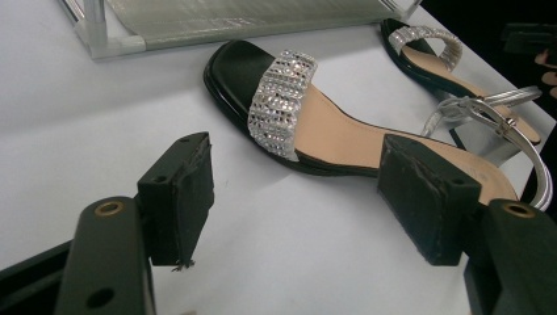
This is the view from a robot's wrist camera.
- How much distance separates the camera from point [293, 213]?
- ~182 millimeters.
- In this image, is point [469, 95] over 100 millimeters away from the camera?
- Yes.
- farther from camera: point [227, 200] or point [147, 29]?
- Point [147, 29].
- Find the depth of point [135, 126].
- ~171 millimeters.
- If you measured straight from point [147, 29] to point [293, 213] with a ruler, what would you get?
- ~175 millimeters.
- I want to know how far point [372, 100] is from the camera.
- ~297 millimeters.
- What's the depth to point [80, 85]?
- ~171 millimeters.
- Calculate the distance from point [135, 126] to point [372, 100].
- ~226 millimeters.
